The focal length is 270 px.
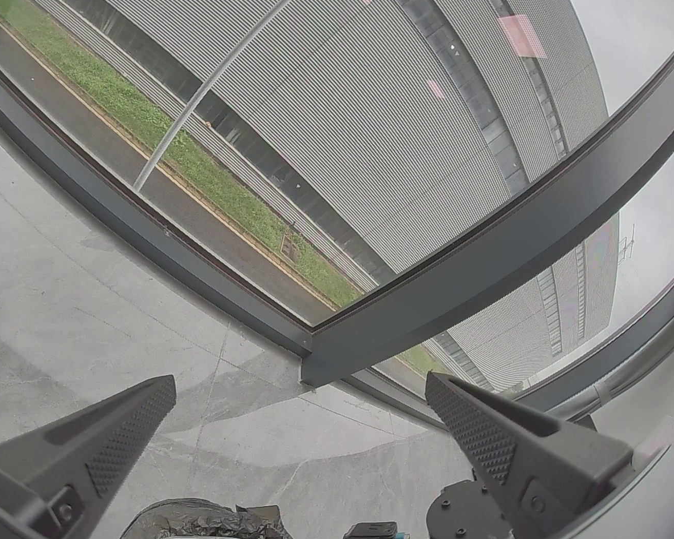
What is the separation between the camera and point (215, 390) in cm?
47.0

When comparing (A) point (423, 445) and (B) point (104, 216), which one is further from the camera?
(A) point (423, 445)

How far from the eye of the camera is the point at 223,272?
1.954 ft

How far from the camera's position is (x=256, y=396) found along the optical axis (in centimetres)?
54.5

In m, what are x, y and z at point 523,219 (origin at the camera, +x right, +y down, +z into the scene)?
(0.428, -0.103, 0.540)

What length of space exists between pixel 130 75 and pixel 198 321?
57.0 cm

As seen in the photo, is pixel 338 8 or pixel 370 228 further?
pixel 370 228

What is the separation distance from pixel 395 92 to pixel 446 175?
23.6 cm

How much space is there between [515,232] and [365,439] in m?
0.716

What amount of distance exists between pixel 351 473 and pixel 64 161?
1.024 metres

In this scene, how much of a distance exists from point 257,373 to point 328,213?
0.418 meters

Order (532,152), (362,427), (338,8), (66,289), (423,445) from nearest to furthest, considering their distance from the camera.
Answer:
(66,289)
(338,8)
(532,152)
(362,427)
(423,445)

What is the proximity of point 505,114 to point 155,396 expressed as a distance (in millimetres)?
776

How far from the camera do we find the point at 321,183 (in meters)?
0.582

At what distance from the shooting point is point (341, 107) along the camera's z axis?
496 millimetres

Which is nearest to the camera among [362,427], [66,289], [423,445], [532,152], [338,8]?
[66,289]

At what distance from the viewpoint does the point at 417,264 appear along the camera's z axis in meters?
0.669

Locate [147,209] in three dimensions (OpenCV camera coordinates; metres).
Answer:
(-0.412, -0.128, 0.480)

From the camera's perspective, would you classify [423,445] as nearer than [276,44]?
No

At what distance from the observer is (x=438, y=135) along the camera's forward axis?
21.73 inches

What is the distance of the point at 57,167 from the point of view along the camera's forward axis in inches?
12.50

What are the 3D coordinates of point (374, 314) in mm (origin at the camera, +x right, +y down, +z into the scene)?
(95, 113, 669)

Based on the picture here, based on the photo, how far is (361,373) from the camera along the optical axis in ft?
2.827
